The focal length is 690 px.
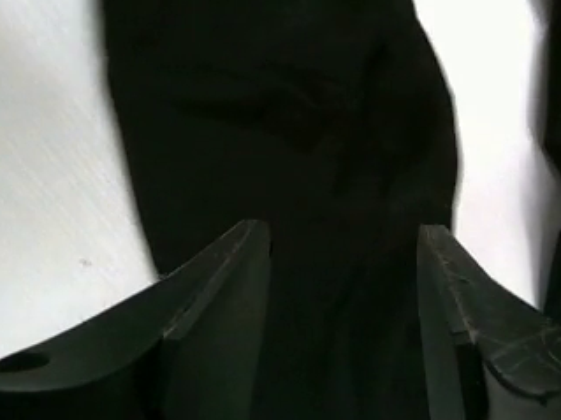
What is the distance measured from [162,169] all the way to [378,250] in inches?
5.09

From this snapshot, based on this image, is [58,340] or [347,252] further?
[347,252]

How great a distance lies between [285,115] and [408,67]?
71 mm

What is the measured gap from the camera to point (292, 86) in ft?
1.124

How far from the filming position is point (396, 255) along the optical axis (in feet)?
1.313

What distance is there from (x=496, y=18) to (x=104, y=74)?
0.210 meters

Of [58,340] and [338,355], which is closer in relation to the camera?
[58,340]

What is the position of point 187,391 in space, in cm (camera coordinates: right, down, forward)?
(-1.1, 2.2, 8.9)

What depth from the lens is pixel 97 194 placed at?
36.9 cm

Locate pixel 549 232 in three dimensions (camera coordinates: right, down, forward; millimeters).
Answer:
(175, 15, 433)

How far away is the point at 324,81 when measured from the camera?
0.344m

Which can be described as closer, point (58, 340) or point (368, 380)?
point (58, 340)

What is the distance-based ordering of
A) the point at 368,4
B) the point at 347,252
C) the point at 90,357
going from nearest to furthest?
the point at 90,357 < the point at 368,4 < the point at 347,252

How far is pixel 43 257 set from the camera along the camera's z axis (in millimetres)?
379

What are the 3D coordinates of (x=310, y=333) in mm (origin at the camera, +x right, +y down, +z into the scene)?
(19, 71, 409)

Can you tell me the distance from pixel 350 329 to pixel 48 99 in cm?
20.8

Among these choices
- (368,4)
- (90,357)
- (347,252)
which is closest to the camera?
(90,357)

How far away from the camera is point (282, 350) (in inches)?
16.16

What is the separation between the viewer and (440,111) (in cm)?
36.2

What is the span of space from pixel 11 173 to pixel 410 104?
204 millimetres

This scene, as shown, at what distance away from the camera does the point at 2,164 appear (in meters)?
0.354

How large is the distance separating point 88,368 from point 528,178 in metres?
0.381

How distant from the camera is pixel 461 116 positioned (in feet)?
1.271
